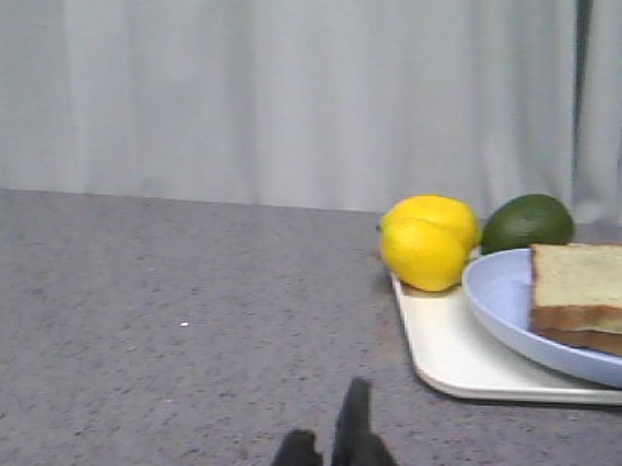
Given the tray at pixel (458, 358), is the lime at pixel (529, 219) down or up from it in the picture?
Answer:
up
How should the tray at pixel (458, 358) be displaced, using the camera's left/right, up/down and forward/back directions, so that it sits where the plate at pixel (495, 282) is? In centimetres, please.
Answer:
right by 4.5, then up by 5.9, then forward by 8.6
